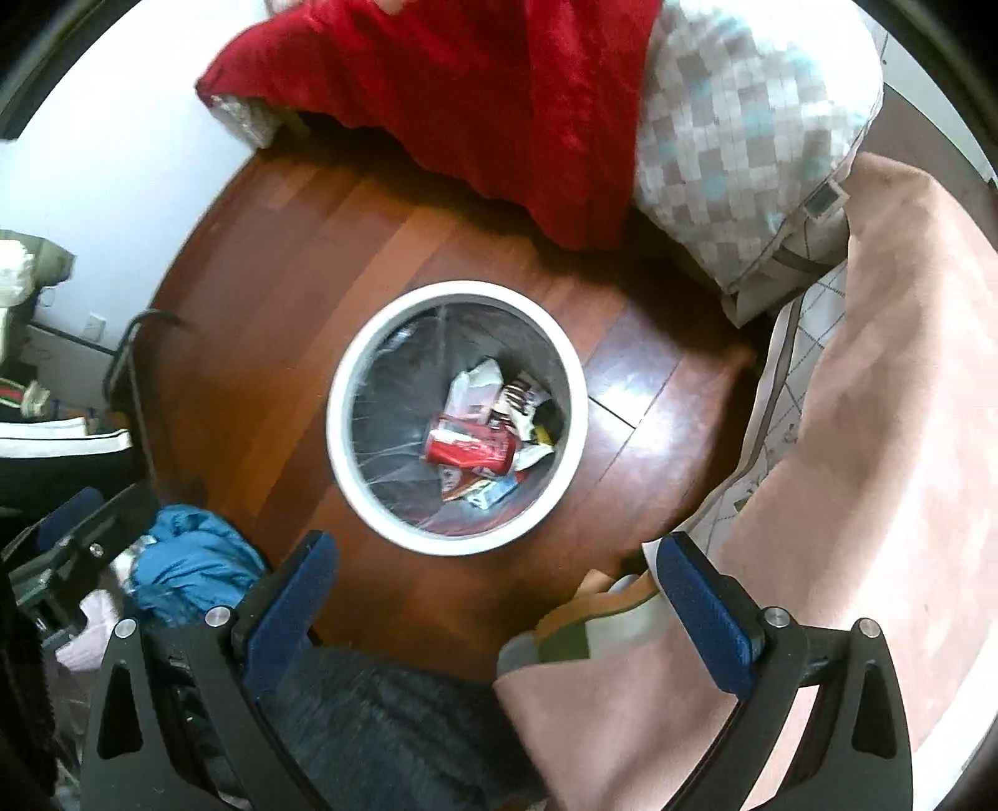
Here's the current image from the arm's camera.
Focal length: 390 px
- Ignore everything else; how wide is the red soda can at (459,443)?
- ~5.9 centimeters
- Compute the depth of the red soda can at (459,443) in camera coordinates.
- ~45.5 centimeters
